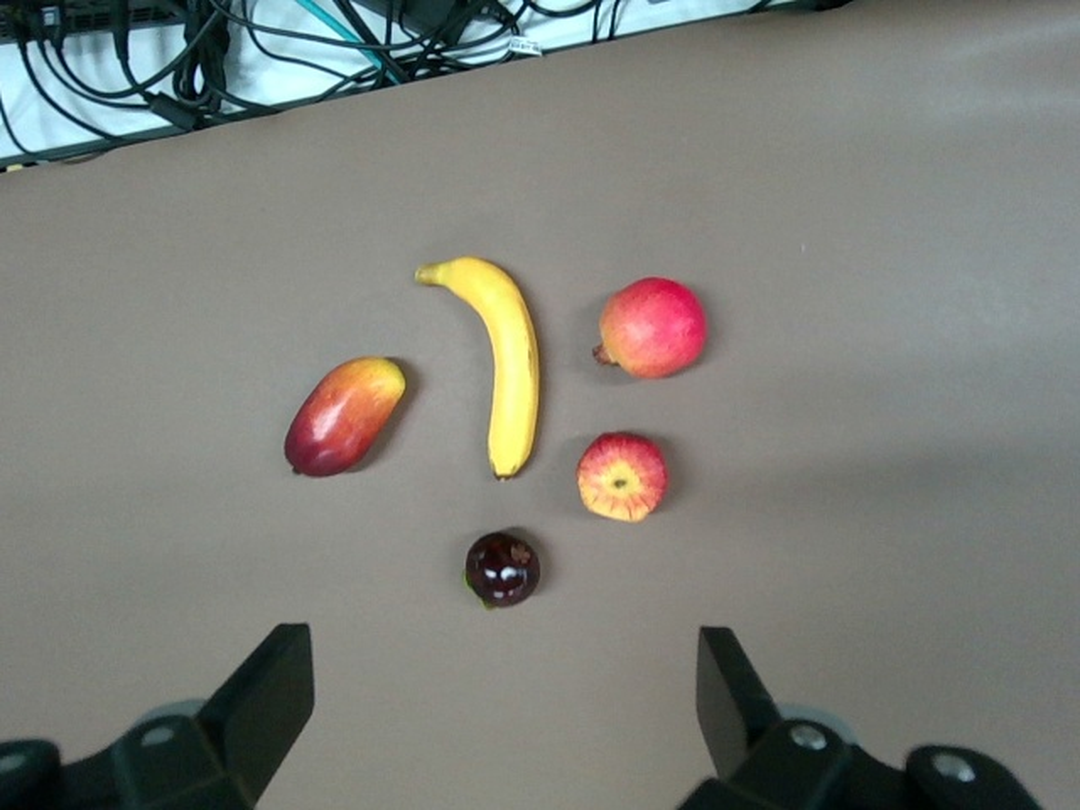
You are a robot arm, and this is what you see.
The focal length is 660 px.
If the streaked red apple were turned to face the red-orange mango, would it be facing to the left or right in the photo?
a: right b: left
b
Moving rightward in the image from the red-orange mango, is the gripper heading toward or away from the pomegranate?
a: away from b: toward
b
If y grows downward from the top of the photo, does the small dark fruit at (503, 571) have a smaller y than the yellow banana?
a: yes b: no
b
